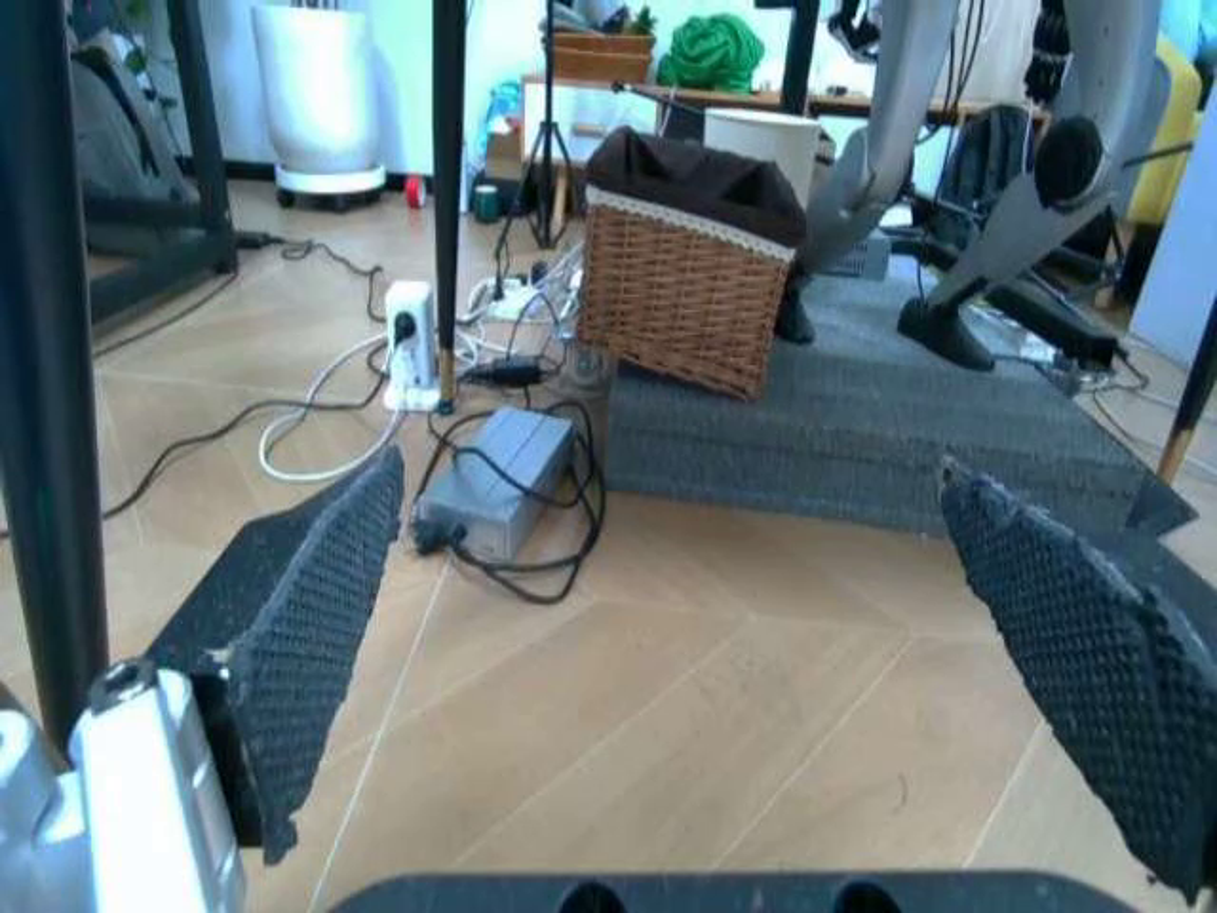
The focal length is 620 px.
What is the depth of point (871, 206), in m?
0.947
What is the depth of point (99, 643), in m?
0.367
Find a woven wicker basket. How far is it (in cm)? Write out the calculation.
Location: (681, 293)
Endpoints: (587, 268), (773, 323)
Apparent size = sqrt((773 - 587)**2 + (323 - 268)**2) = 194 px
True size ~ 27.8 cm
Distance from the camera = focal length * true size / apparent size = 620 * 27.8 / 194 = 88.8 cm
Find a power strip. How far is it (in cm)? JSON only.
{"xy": [529, 446], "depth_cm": 92.6}
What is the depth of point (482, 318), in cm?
145.4
